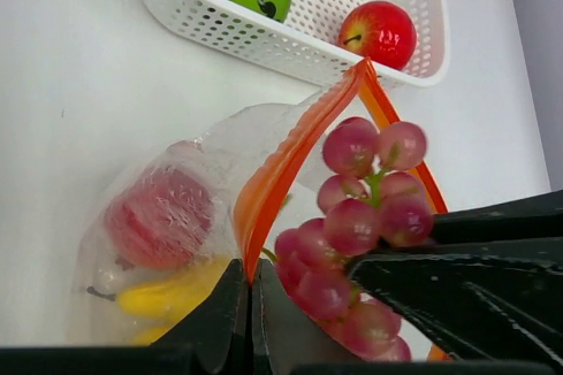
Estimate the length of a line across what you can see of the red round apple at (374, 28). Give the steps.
Real span: about 7.7 cm
Endpoints: (348, 17), (415, 45)
Span in pixels = sqrt((415 - 348)^2 + (45 - 17)^2) = 73 px
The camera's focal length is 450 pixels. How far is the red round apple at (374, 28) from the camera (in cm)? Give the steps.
Distance from the camera = focal length * real span / span in pixels = 450 * 7.7 / 73 = 47.5 cm
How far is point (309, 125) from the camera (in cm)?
15.3
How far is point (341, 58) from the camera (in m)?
0.394
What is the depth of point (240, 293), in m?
0.110
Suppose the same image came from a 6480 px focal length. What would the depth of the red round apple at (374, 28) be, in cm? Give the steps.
Distance from the camera = focal length * real span / span in pixels = 6480 * 7.7 / 73 = 683.5 cm
